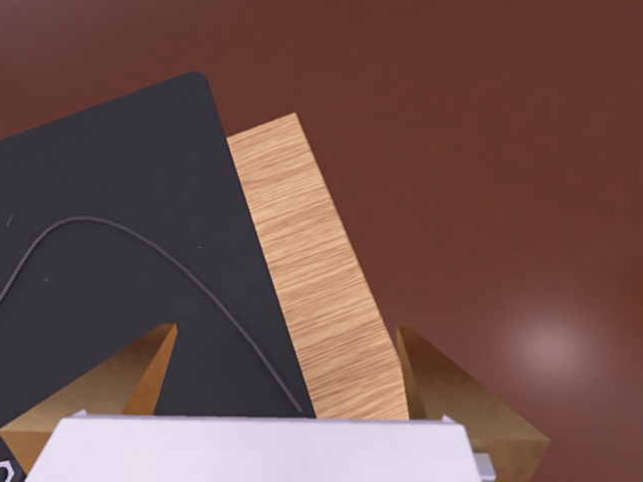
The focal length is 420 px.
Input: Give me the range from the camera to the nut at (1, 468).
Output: 11 inches
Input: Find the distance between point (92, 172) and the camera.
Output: 14 inches
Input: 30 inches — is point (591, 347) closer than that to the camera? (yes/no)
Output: no
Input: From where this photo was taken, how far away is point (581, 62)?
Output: 55 inches
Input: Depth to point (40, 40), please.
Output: 65 inches
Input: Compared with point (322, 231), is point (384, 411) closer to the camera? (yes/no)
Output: yes
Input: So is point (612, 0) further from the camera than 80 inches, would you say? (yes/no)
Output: no
